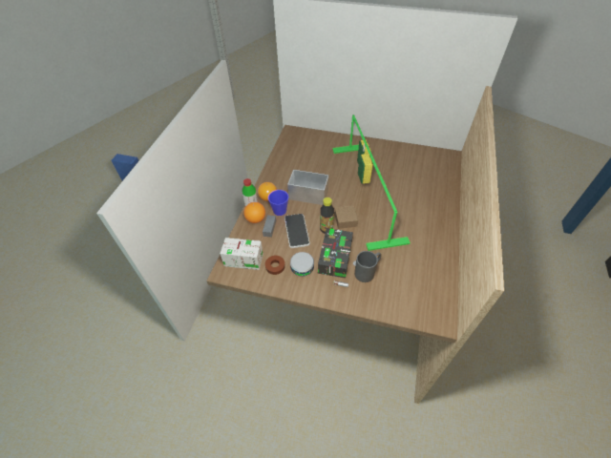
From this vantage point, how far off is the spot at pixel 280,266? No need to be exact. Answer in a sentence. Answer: The scene depth at the spot at pixel 280,266 is 1.3 metres.
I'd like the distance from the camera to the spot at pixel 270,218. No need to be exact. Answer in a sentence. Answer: Along the camera's viewing axis, the spot at pixel 270,218 is 1.5 metres out.
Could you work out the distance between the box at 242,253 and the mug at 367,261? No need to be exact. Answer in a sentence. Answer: Going straight from the box at 242,253 to the mug at 367,261 covers 0.4 metres.
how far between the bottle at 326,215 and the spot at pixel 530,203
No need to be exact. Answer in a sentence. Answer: distance from the bottle at 326,215 to the spot at pixel 530,203 is roughly 1.7 metres
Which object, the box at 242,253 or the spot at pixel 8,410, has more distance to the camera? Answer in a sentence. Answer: Of the box at 242,253 and the spot at pixel 8,410, the one farther from the camera is the spot at pixel 8,410.
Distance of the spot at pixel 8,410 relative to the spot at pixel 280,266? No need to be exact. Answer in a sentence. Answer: As the crow flies, the spot at pixel 280,266 to the spot at pixel 8,410 is 1.5 metres.
